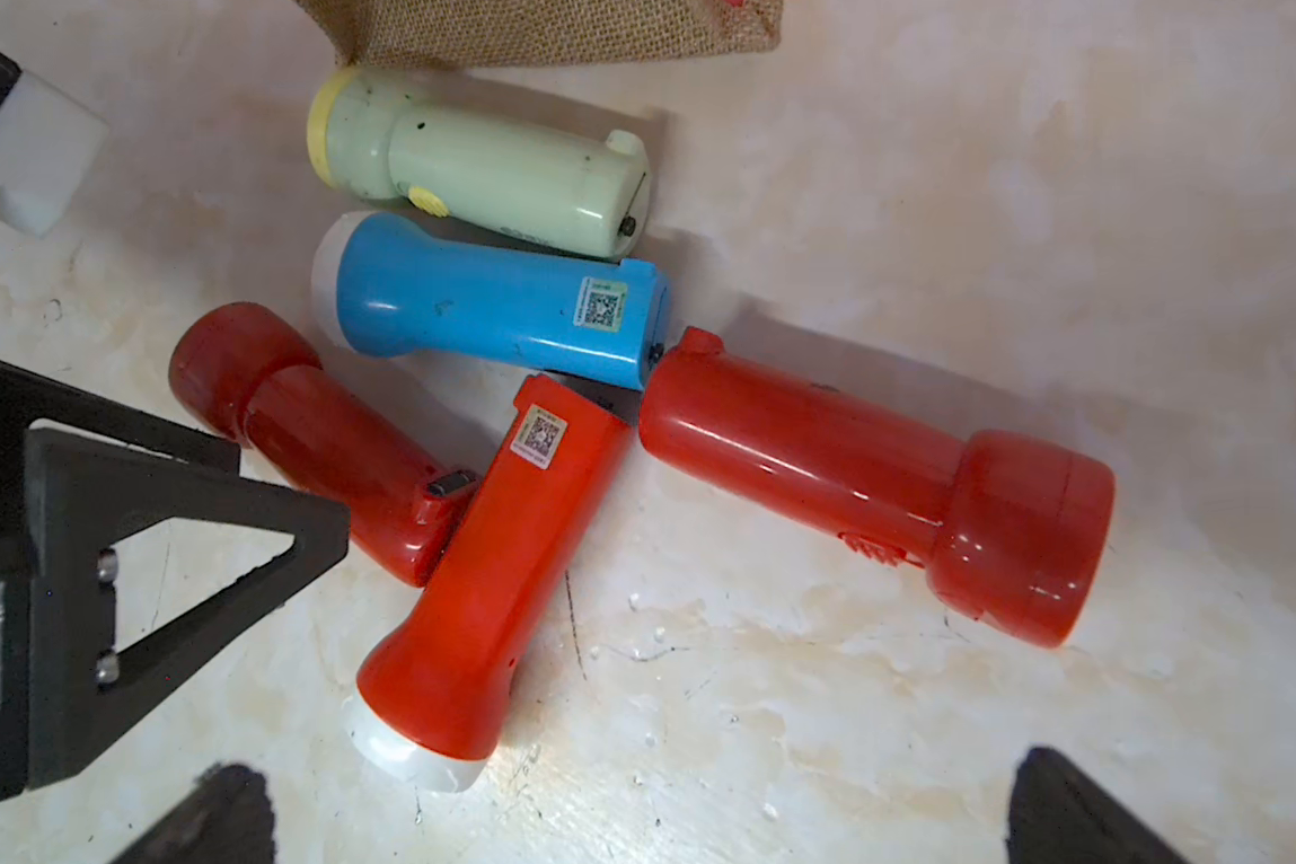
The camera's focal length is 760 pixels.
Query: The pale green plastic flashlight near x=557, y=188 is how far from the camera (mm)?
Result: Approximately 246 mm
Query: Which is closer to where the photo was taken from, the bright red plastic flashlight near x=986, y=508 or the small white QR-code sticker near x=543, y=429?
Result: The bright red plastic flashlight
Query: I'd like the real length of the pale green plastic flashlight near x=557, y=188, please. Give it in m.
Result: Approximately 0.124 m
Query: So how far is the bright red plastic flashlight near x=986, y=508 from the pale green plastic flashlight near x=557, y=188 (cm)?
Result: Approximately 15.4 cm
